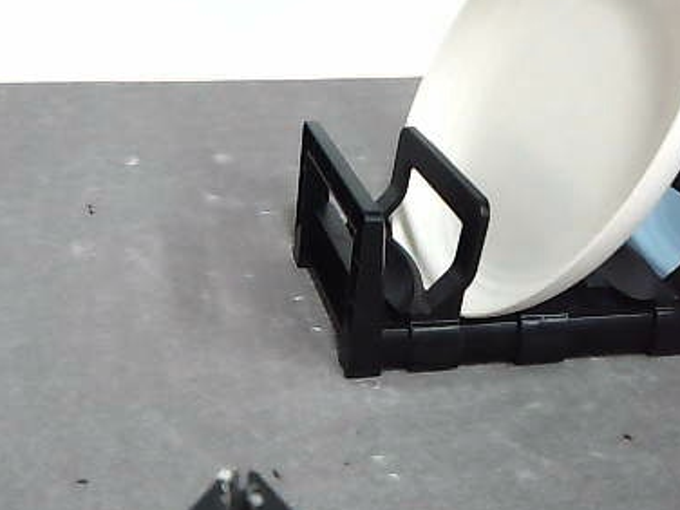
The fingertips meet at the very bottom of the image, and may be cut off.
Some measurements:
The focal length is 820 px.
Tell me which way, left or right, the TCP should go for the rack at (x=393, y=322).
That's right.
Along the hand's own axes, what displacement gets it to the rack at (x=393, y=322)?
Go 6.9 cm right, 5.3 cm down and 23.4 cm forward.
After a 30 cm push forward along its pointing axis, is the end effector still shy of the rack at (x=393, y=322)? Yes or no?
No.
